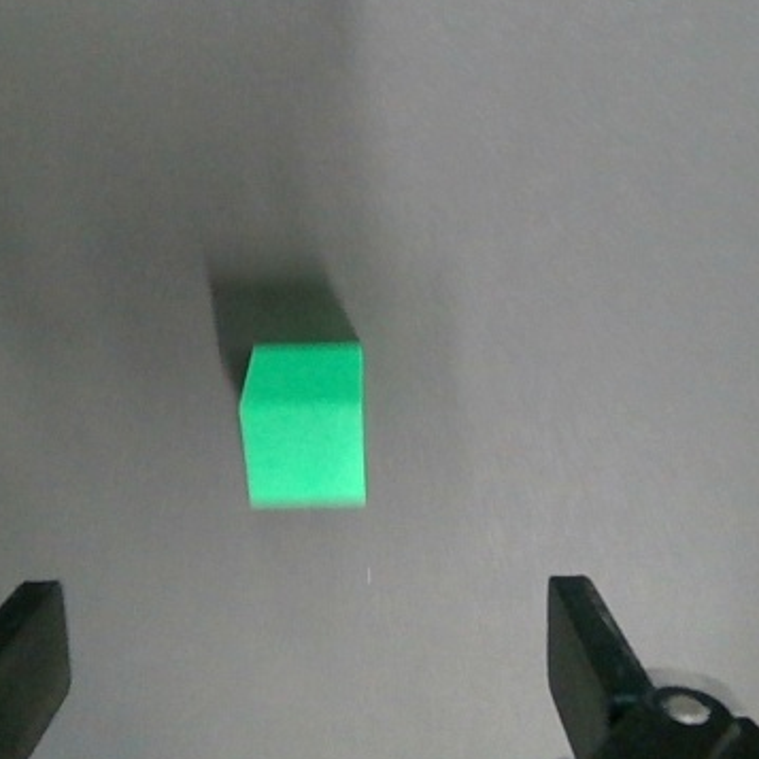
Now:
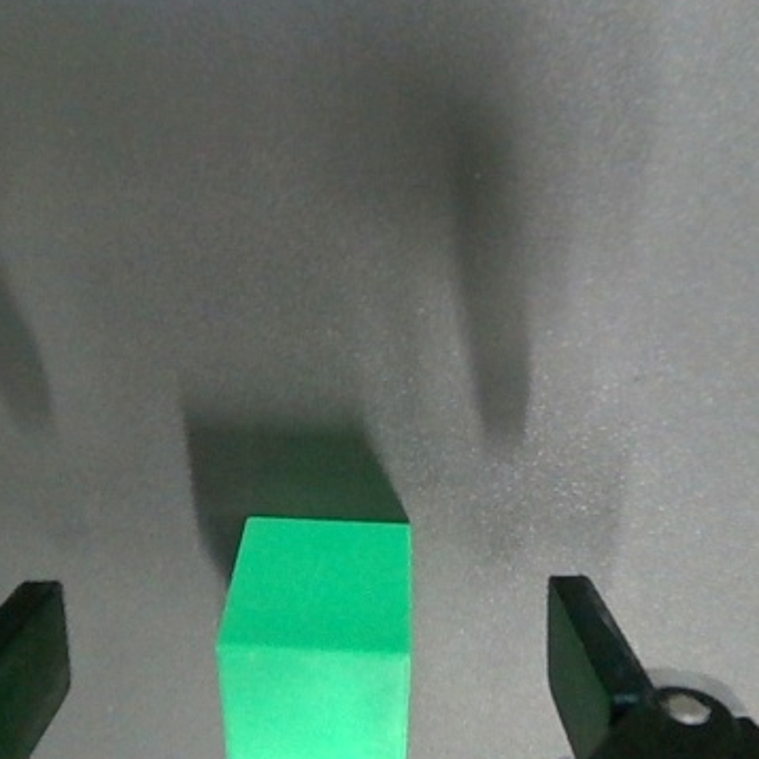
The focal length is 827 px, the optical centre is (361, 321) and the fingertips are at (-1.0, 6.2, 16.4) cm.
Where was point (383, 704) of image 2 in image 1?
[347, 444]
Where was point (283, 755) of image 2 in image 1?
[288, 484]
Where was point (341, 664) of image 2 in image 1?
[318, 416]
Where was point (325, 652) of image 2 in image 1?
[308, 408]
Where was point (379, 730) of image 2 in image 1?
[346, 463]
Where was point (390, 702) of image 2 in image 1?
[351, 442]
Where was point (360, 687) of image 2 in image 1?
[331, 432]
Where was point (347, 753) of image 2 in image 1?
[328, 482]
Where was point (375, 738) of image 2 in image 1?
[344, 469]
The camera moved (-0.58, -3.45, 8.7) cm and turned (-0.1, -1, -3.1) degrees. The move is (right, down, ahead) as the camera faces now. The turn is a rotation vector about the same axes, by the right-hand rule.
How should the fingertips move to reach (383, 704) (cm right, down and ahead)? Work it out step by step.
Match in image 1: (347, 444)
Lens distortion: small
With the camera's turn undone = (347, 444) rotated by (0.1, 1, 3.1) degrees = (355, 442)
Disparity in y = 442 − 704 = -262 px
Pixels from centre = 442 − 321 = 121 px
Depth = (focal length × move down − pixels from centre × move ahead) / disparity = (827 × (-3.45) − 121 × 8.7) / (-262) = (-2853.15 − 1052.7) / (-262) = -3905.85 / (-262) = 14.9 cm
Right of the camera = (x − centre x) × depth / focal length = (383 − 361) × 14.9 / 827 = 0.4 cm
Down from the camera = (y − centre y) × depth / focal length = (704 − 321) × 14.9 / 827 = 6.9 cm
From the fingertips = (right, down, depth) − fingertips = (0.4, 6.9, 14.9) − (-1.0, 6.2, 16.4) = (1.4, 0.7, -1.5) cm
Between the fingers? yes
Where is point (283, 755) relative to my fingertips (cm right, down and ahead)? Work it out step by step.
Match in image 1: (288, 484)
Lens distortion: small
With the camera's turn undone = (288, 484) rotated by (0.1, 1, 3.1) degrees = (294, 478)
Disparity in y = 478 − 755 = -277 px
Pixels from centre = 478 − 321 = 157 px
Depth = (focal length × move down − pixels from centre × move ahead) / disparity = (827 × (-3.45) − 157 × 8.7) / (-277) = (-2853.15 − 1365.9) / (-277) = -4219.05 / (-277) = 15.2 cm
Right of the camera = (x − centre x) × depth / focal length = (283 − 361) × 15.2 / 827 = -1.4 cm
Down from the camera = (y − centre y) × depth / focal length = (755 − 321) × 15.2 / 827 = 8.0 cm
From the fingertips = (right, down, depth) − fingertips = (-1.4, 8.0, 15.2) − (-1.0, 6.2, 16.4) = (-0.4, 1.8, -1.2) cm
Between the fingers? maybe
